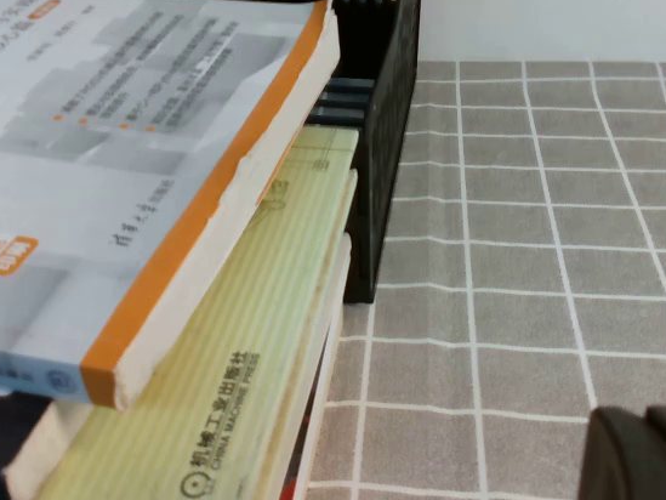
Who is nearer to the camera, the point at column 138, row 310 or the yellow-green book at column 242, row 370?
the point at column 138, row 310

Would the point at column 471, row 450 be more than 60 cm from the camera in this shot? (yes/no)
no

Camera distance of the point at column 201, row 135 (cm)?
23.2 cm

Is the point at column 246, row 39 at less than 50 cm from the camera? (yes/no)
yes

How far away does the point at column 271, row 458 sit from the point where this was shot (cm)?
18.9 cm

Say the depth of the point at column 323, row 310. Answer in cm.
24.6 cm

